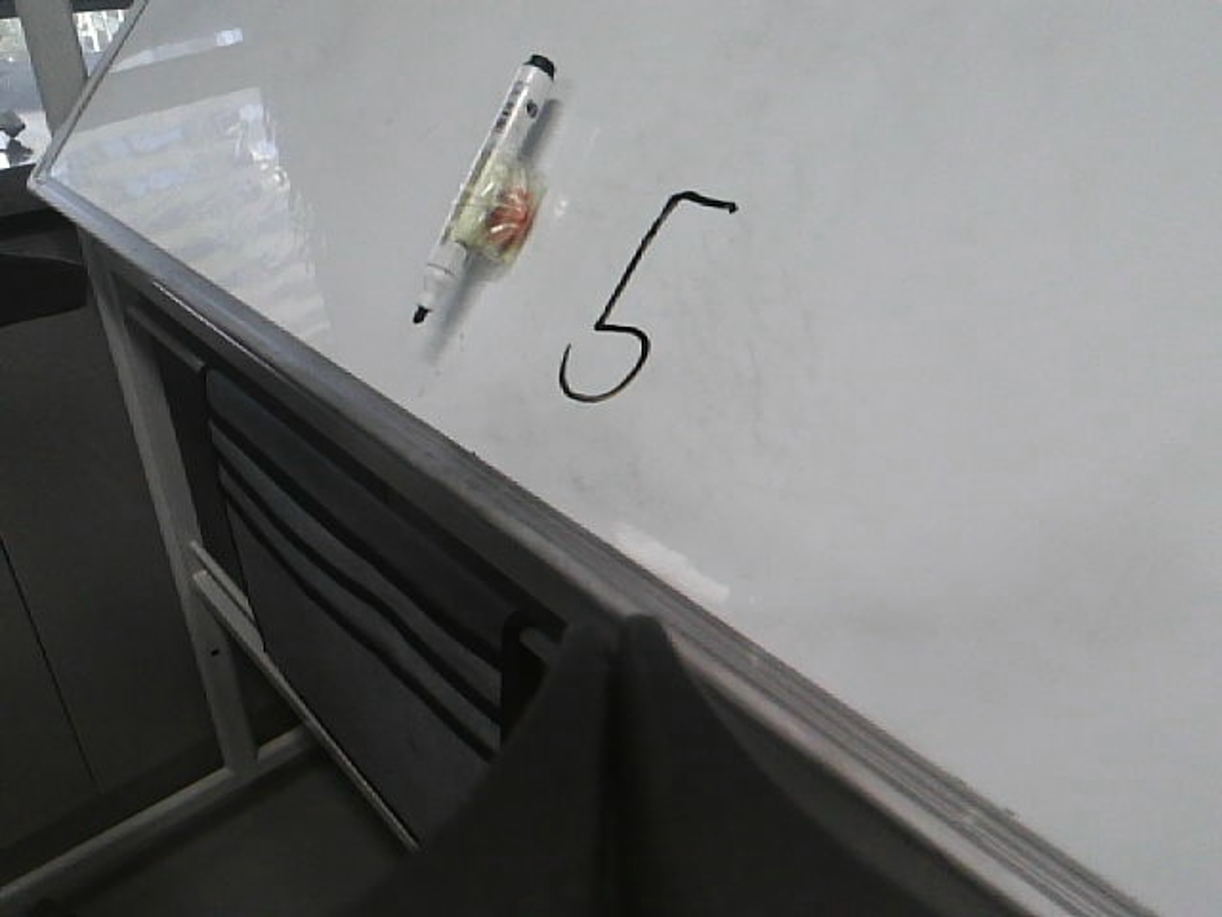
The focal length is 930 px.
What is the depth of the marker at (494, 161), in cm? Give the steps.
Actual size ≈ 13.1 cm
Endpoints: (419, 322), (544, 58)
Size in pixels = √((544 - 419)² + (322 - 58)²) = 292 px
Depth = focal length × actual size / size in pixels = 930 × 13.1 / 292 = 41.7 cm
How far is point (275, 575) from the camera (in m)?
0.76
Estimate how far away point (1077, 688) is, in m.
0.24
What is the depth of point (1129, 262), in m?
0.27
